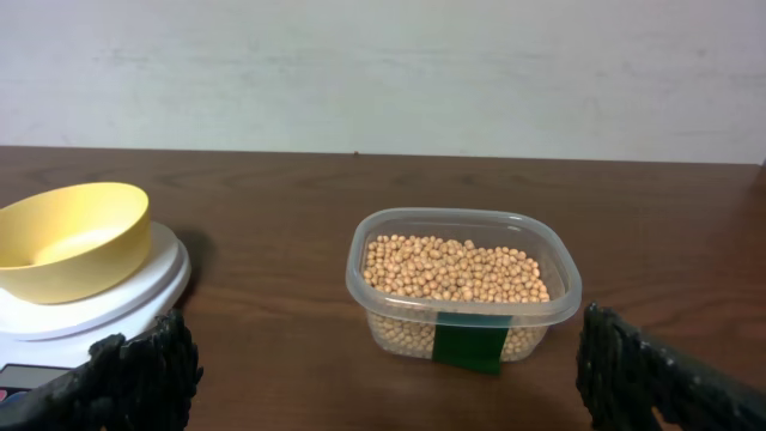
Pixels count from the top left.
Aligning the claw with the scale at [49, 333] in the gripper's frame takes 23.6 cm left and 12.1 cm down.
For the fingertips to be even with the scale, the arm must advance 14.1 cm.
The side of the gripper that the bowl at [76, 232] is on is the left.
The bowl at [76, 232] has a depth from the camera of 33.8 cm.
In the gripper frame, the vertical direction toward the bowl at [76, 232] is down.
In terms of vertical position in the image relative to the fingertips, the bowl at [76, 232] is further up.
